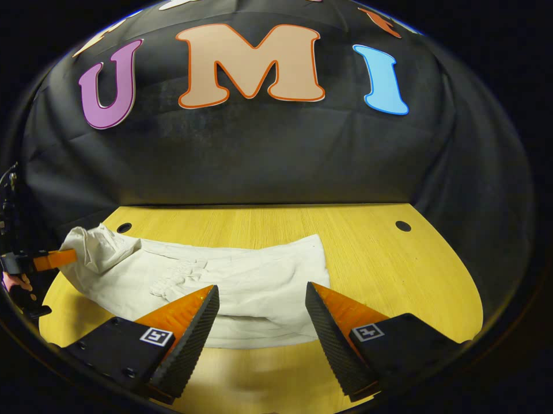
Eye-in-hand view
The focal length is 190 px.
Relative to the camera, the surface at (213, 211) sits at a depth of 23 in.
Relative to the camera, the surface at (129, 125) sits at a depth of 14 in.
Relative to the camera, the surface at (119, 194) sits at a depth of 20 in.
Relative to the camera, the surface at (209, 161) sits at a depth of 19 in.
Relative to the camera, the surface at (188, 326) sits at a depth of 3 in.
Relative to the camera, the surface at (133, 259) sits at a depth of 13 in.
